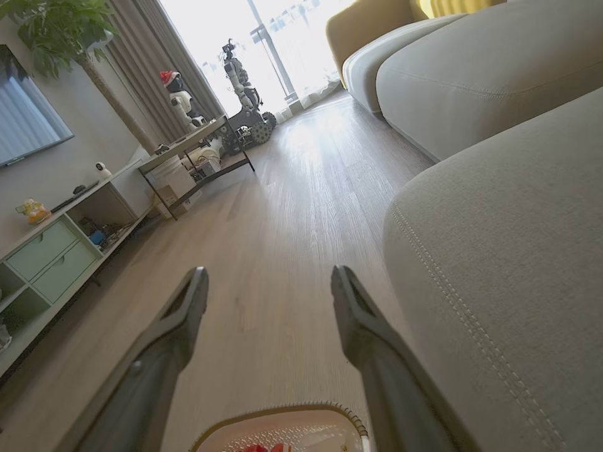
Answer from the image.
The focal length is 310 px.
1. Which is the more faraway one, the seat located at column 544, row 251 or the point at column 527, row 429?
the seat located at column 544, row 251
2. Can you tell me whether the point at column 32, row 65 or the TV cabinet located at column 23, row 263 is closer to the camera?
the TV cabinet located at column 23, row 263
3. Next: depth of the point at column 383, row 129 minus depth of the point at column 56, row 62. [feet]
-2.5 feet
